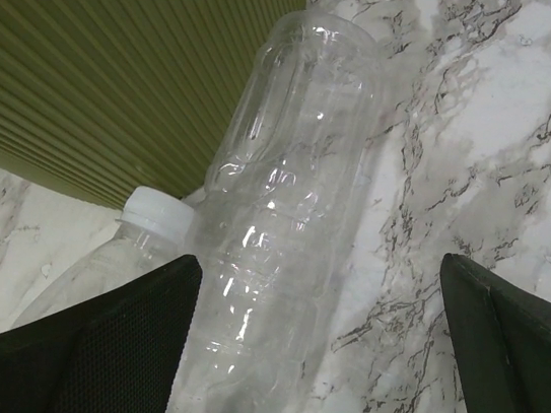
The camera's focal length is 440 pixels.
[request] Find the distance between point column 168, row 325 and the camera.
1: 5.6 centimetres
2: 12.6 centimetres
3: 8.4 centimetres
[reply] 2
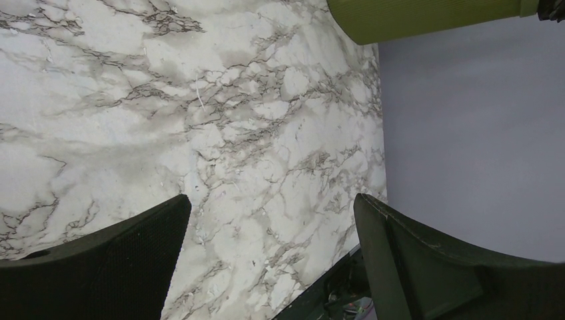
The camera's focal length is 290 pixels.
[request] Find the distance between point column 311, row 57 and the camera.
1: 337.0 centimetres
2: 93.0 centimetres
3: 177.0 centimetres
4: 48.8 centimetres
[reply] 4
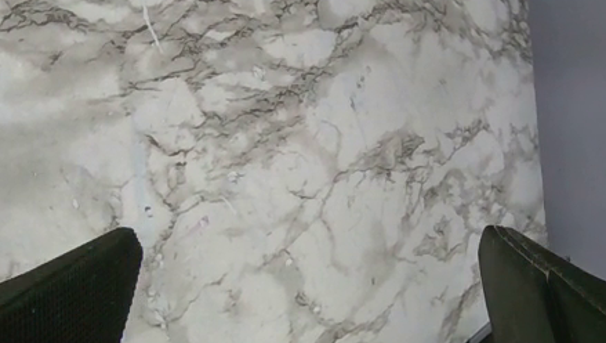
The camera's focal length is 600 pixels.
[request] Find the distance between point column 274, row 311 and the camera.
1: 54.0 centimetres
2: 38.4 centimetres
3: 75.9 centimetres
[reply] 2
